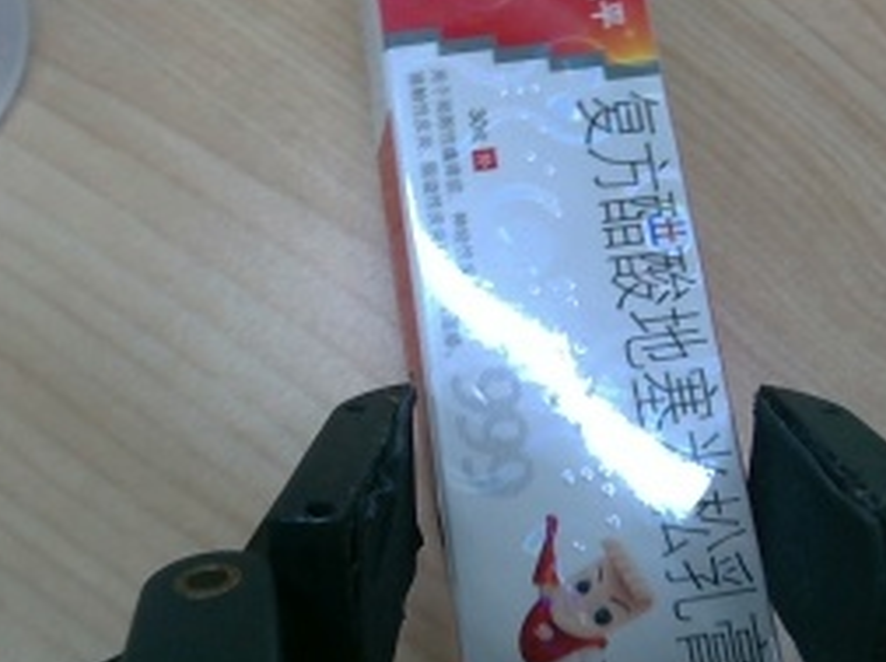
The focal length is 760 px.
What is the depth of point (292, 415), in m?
0.122
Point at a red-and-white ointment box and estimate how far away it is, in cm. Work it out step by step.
Position in the image: (607, 583)
Edge pixels: (427, 419), (718, 373)
Size in the image = √((718 - 427)² + (419 - 373)²) = 295 px
Real size ≈ 3.5 cm
Depth = focal length × real size / size in the image = 760 × 3.5 / 295 = 9.0 cm
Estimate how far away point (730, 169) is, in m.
0.134
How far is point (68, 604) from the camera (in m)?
0.114
